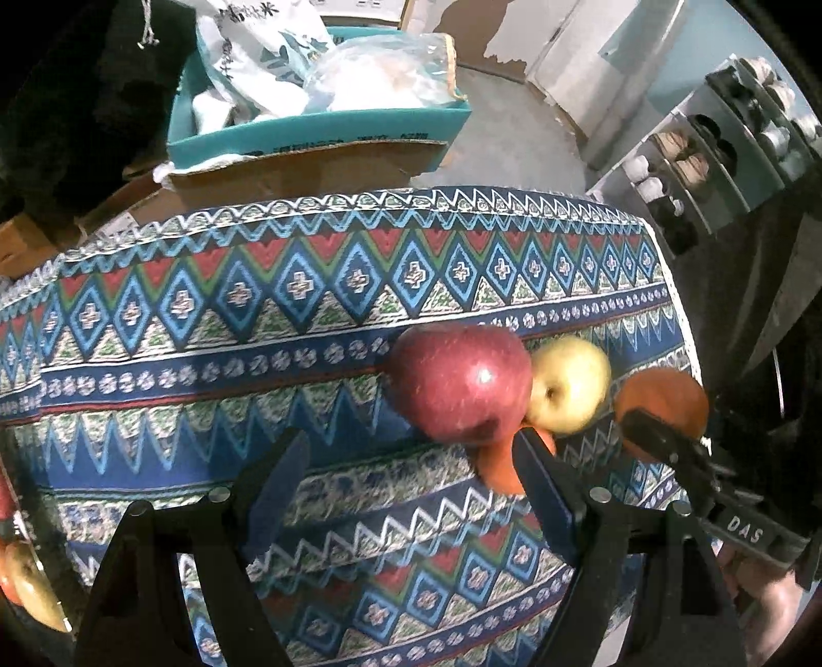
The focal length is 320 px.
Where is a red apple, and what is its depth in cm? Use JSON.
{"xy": [458, 380], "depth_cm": 13.1}
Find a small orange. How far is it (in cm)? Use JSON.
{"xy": [669, 394], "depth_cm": 12.3}
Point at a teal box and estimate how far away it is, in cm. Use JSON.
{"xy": [437, 123], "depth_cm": 30.7}
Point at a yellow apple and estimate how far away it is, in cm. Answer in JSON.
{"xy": [572, 371], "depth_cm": 15.4}
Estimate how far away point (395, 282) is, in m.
0.19
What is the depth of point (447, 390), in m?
0.13
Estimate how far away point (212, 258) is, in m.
0.15
